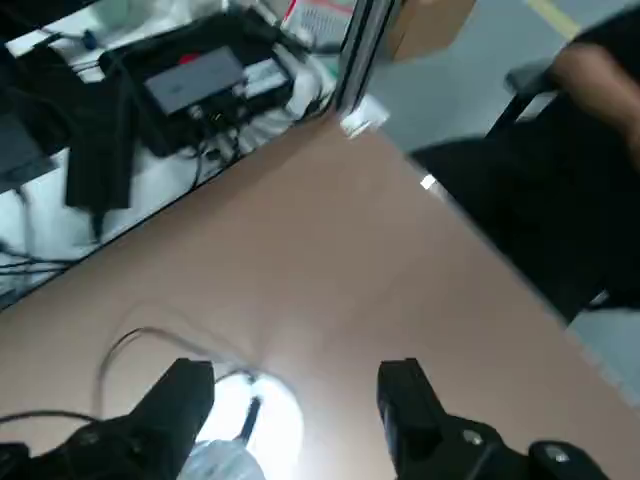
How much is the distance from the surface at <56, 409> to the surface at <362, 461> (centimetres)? about 38.5 cm
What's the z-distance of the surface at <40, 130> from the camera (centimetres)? about 56.5 cm
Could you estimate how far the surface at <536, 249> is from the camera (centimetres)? about 89.2 cm
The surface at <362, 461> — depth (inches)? about 19.8 in
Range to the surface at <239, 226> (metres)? about 0.584 m
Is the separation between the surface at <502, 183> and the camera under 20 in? no
